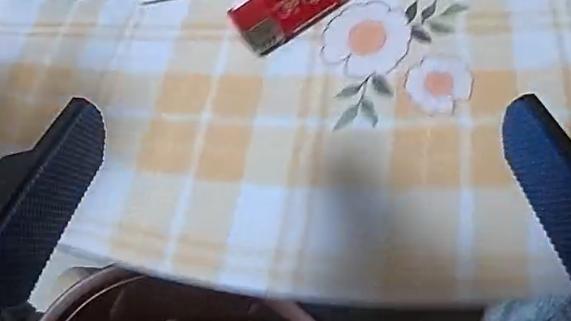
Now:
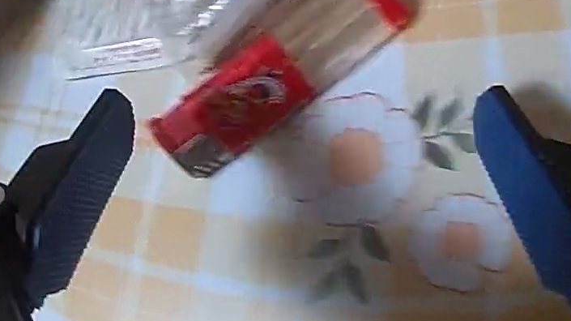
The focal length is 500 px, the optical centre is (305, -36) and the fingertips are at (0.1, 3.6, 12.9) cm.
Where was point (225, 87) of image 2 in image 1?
out of view
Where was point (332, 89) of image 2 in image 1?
out of view
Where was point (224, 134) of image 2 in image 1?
[281, 20]
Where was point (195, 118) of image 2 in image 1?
[264, 7]
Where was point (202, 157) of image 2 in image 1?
[264, 36]
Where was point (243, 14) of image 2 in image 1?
out of view
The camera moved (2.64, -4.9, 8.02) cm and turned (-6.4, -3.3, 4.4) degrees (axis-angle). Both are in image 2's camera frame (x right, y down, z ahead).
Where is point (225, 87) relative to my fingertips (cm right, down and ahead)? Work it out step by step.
Same point in image 1: out of view, so can't triangulate
Estimated depth ≈ 13.8 cm
Right of the camera = (x − centre x) × depth / focal length = (225 − 305) × 13.8 / 500 = -2.2 cm
Down from the camera = (y − centre y) × depth / focal length = (87 − (-36)) × 13.8 / 500 = 3.4 cm
Offset = (right, down, depth) − fingertips = (-2.2, 3.4, 13.8) − (0.1, 3.6, 12.9) = (-2.3, -0.2, 0.9) cm
Is that point where the fingertips would close? maybe
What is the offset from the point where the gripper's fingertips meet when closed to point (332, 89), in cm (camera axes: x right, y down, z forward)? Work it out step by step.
Same point in image 1: out of view, so can't triangulate
Estimated depth ≈ 14.7 cm
Right of the camera = (x − centre x) × depth / focal length = (332 − 305) × 14.7 / 500 = 0.8 cm
Down from the camera = (y − centre y) × depth / focal length = (89 − (-36)) × 14.7 / 500 = 3.7 cm
Offset = (right, down, depth) − fingertips = (0.8, 3.7, 14.7) − (0.1, 3.6, 12.9) = (0.7, 0.1, 1.8) cm
Is that point where the fingertips would close? no
